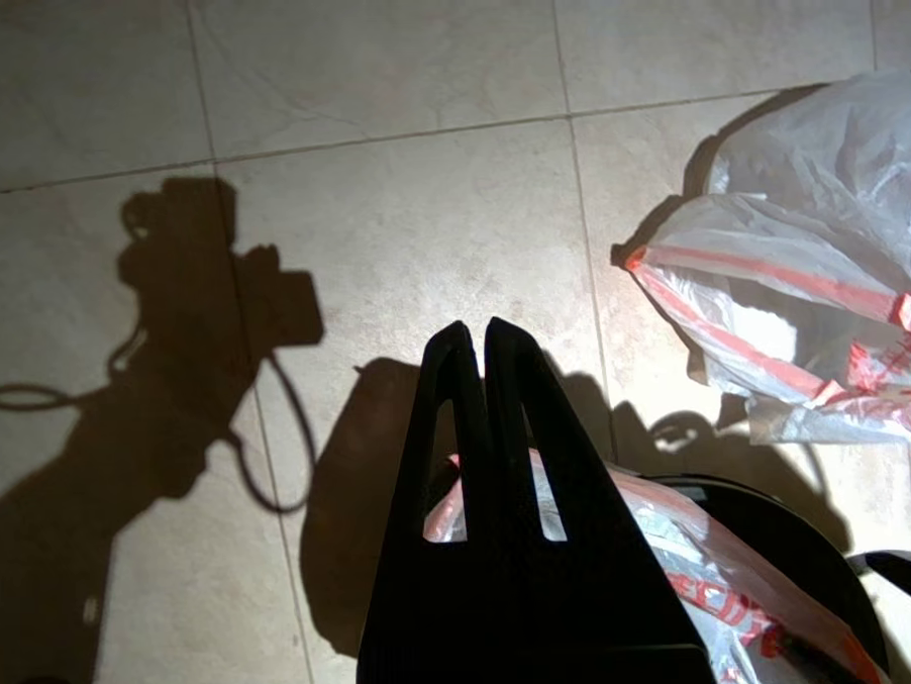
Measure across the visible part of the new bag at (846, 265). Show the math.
True size ≈ 29.8 cm
Opposite edges: (846, 80), (846, 443)
Apparent size = 443 − 80 = 363 px
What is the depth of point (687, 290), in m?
0.580
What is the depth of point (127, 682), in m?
0.562
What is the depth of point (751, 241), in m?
0.485
